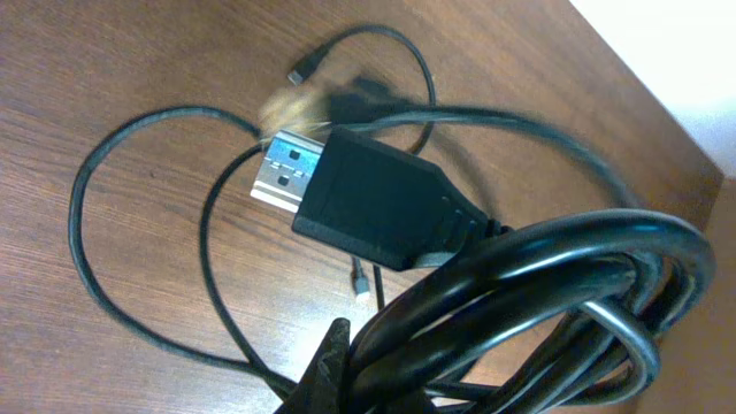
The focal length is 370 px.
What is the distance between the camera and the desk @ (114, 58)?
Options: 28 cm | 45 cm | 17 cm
28 cm
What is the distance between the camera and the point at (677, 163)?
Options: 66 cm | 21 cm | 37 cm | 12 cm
66 cm
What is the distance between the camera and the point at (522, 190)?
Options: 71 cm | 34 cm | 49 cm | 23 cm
49 cm
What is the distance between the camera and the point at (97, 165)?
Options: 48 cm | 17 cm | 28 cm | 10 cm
28 cm
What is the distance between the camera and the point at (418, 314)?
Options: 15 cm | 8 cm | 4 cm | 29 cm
8 cm
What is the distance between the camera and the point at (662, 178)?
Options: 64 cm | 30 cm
64 cm
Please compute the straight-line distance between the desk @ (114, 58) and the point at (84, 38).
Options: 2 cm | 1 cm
2 cm
